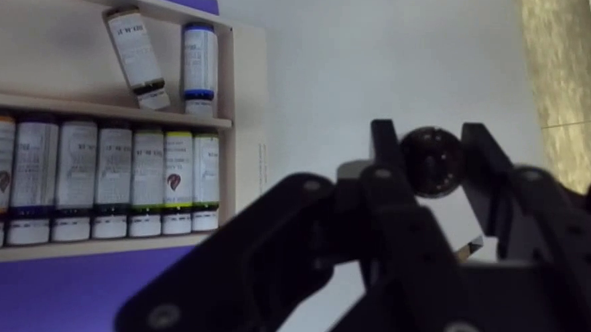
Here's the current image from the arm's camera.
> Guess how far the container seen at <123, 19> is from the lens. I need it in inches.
14.1 inches.
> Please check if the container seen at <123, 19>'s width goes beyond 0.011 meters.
yes
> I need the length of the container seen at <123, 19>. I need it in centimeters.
About 7.7 centimeters, I think.
